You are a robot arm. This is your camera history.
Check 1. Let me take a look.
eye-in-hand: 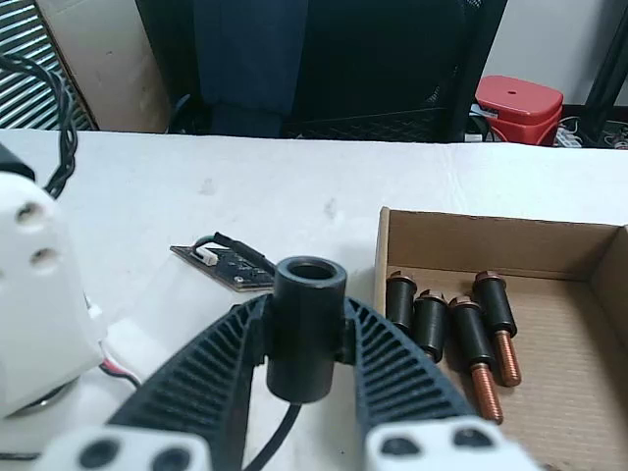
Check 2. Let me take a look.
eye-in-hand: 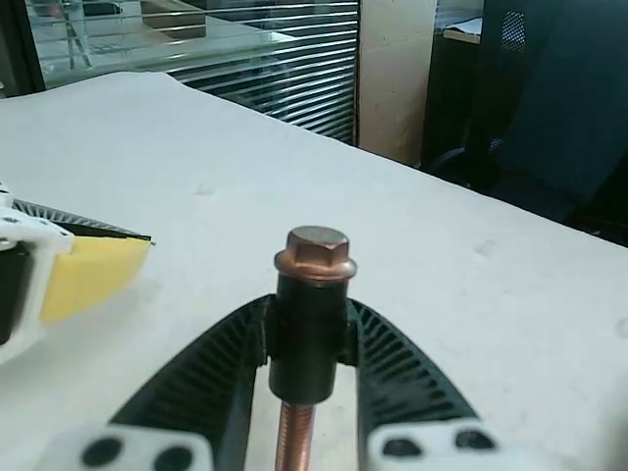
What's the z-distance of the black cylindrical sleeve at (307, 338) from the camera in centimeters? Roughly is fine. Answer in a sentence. The camera sees the black cylindrical sleeve at (307, 338) at a depth of 12 cm.
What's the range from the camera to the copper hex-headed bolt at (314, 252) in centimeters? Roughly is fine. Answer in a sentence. In this image, the depth of the copper hex-headed bolt at (314, 252) is roughly 12 cm.
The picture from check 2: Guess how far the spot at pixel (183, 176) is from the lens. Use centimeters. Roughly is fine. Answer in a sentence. Looking through the camera, the spot at pixel (183, 176) is about 44 cm away.
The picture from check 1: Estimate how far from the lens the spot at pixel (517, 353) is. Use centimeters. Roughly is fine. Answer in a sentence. The camera sees the spot at pixel (517, 353) at a depth of 25 cm.
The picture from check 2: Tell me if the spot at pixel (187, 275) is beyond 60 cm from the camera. no
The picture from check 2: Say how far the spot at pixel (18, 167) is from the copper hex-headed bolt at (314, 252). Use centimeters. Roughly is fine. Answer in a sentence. The direct distance between the spot at pixel (18, 167) and the copper hex-headed bolt at (314, 252) works out to 43 cm.
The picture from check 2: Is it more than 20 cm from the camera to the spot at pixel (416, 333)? yes
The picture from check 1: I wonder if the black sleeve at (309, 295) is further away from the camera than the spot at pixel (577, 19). no
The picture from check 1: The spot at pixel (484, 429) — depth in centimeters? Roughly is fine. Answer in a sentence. The range from the camera to the spot at pixel (484, 429) is 8 cm.
